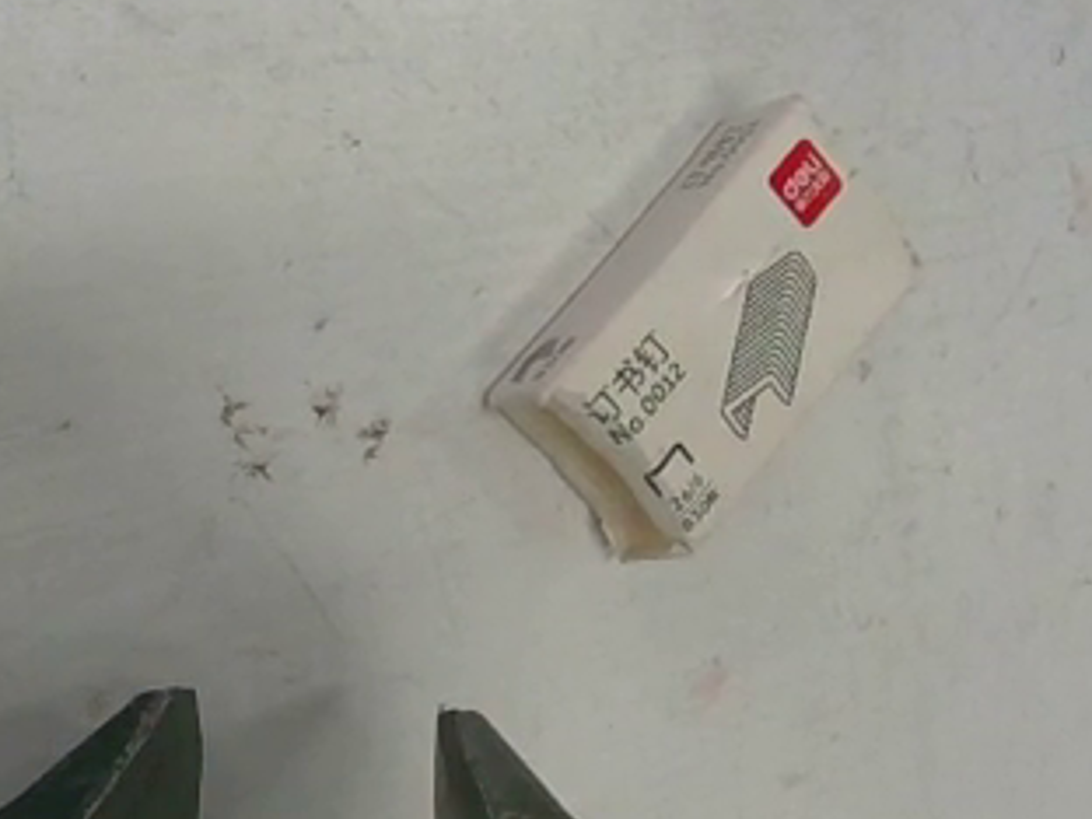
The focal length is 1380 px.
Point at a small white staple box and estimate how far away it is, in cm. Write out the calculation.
Location: (740, 295)
Endpoints: (575, 486), (846, 170)
Apparent span = sqrt((846 - 575)^2 + (486 - 170)^2) = 416 px
Physical span: about 5.2 cm
Distance = focal length * physical span / apparent span = 1380 * 5.2 / 416 = 17.2 cm
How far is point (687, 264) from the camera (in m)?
0.165
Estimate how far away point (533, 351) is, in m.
0.172
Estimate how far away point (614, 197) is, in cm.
17.8
